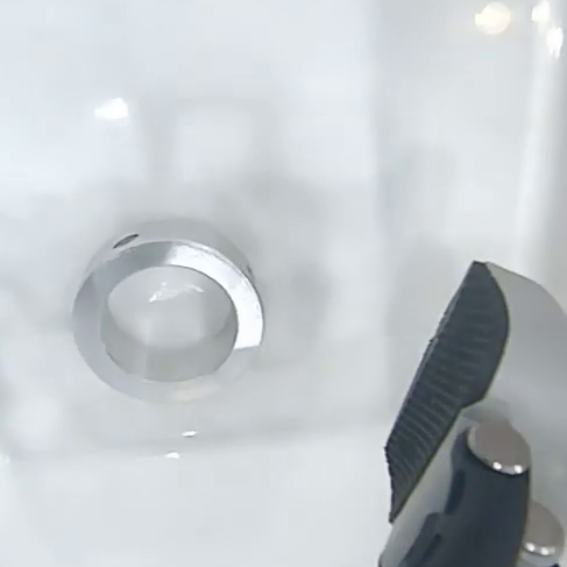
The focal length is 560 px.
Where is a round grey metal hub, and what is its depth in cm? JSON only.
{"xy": [170, 321], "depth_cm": 16.3}
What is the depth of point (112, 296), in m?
0.16
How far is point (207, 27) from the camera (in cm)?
13.2
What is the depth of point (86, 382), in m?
0.17
